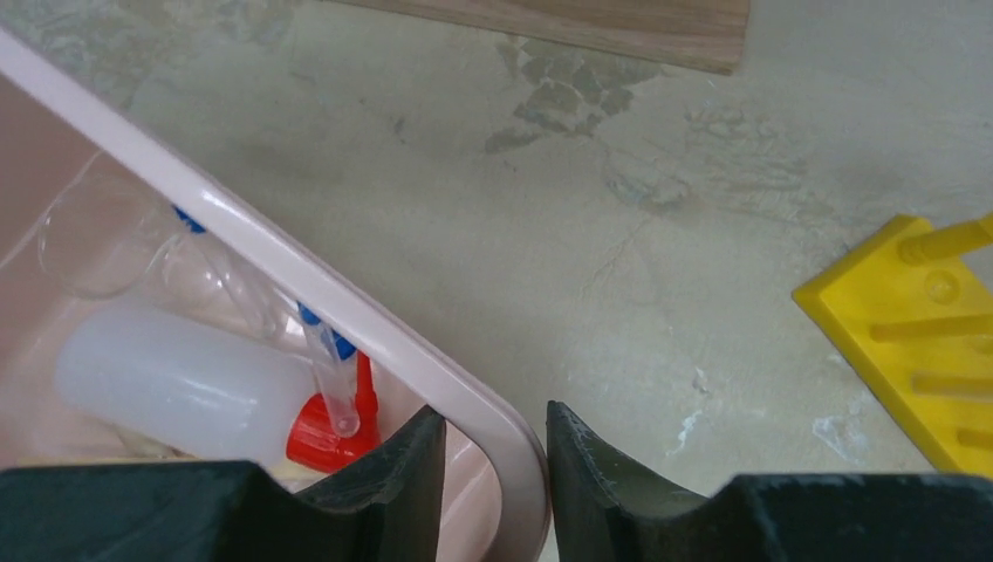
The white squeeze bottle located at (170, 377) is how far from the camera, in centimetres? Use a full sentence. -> The range from the camera to the white squeeze bottle located at (170, 377) is 23.8 cm.
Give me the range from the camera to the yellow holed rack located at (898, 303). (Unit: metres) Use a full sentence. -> Measured from the camera, the yellow holed rack located at (898, 303) is 0.262 m away.
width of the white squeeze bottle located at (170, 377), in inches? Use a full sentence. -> The true width of the white squeeze bottle located at (170, 377) is 2.3 in.
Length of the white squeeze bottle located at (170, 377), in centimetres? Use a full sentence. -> Along its longest axis, the white squeeze bottle located at (170, 377) measures 13.7 cm.
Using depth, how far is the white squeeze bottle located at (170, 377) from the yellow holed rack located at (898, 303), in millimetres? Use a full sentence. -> A string stretched from the white squeeze bottle located at (170, 377) to the yellow holed rack located at (898, 303) would measure 366 mm.
